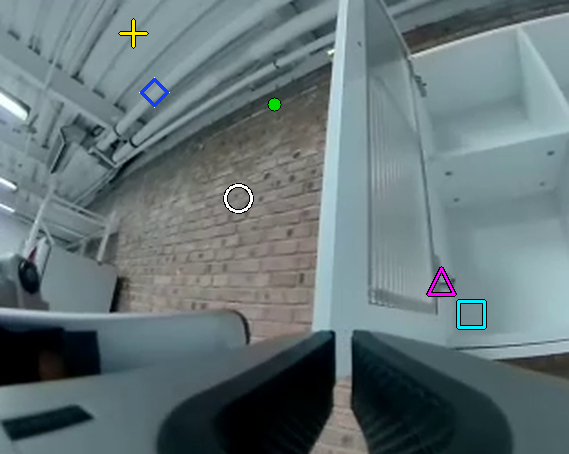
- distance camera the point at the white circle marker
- roughly 4.3 ft
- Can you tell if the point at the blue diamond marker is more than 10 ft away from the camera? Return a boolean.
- false
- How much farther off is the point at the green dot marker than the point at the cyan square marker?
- roughly 3.1 ft
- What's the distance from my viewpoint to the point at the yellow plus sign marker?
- roughly 5.3 ft
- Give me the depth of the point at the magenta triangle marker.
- roughly 1.2 ft
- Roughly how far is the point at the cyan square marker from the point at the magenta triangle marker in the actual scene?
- roughly 0.8 ft
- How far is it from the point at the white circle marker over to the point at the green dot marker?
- roughly 1.9 ft
